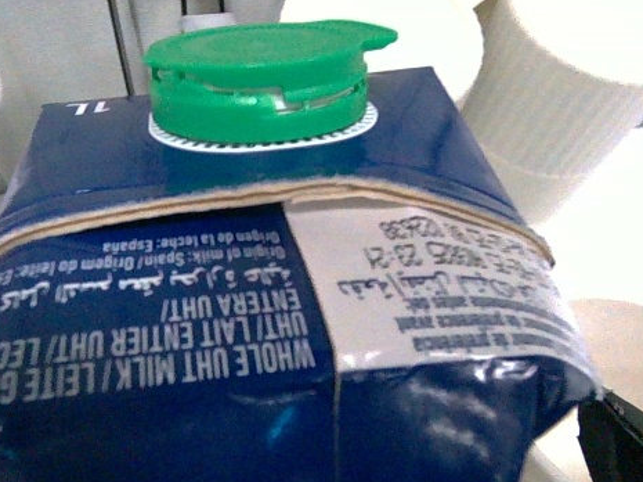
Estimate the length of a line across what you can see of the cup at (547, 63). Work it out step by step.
Physical size: about 7.0 cm
Endpoints: (491, 15), (627, 131)
Size in pixels = sqrt((627 - 491)^2 + (131 - 15)^2) = 179 px
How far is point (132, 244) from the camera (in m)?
0.06
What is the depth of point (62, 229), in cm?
6.5
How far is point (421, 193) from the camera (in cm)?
6.8
